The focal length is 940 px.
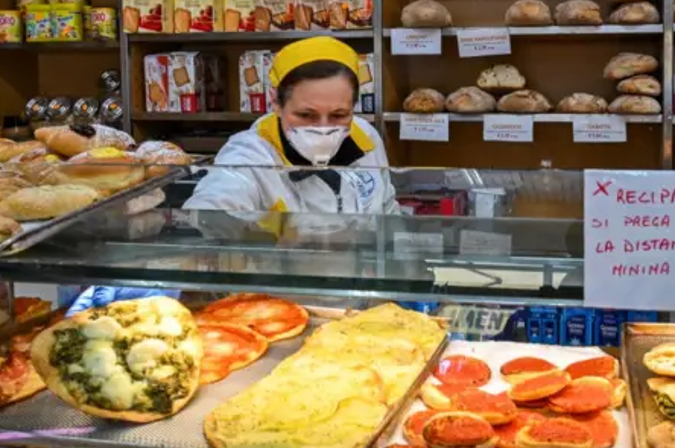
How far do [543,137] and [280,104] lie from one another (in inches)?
72.4

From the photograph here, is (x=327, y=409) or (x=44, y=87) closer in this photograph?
(x=327, y=409)

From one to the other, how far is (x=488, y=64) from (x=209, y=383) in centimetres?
303

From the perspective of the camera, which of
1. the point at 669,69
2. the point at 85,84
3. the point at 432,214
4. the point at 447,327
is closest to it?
the point at 432,214

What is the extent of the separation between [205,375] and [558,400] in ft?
1.72

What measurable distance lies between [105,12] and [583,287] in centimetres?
360

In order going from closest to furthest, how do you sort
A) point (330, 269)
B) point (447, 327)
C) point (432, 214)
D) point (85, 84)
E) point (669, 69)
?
1. point (330, 269)
2. point (432, 214)
3. point (447, 327)
4. point (669, 69)
5. point (85, 84)

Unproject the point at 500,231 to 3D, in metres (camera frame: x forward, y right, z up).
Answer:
(1.21, 0.21, -0.01)

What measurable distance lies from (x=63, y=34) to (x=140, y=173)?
310 centimetres

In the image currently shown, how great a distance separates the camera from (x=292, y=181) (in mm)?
1516

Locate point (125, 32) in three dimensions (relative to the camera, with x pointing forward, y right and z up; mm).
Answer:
(4155, -929, 839)

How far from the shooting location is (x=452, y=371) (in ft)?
4.81

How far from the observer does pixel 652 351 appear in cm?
134

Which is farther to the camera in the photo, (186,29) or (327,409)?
(186,29)

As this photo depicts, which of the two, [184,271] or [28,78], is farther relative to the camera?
[28,78]

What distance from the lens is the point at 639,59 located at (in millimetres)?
3657

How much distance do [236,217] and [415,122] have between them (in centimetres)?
258

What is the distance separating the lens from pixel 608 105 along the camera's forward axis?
3.78 m

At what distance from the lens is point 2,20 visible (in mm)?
4383

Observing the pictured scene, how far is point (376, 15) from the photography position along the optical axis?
3832mm

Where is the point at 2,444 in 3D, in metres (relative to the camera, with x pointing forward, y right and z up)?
(1.22, -0.44, -0.29)

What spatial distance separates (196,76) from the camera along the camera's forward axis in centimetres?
416

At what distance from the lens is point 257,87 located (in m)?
4.05
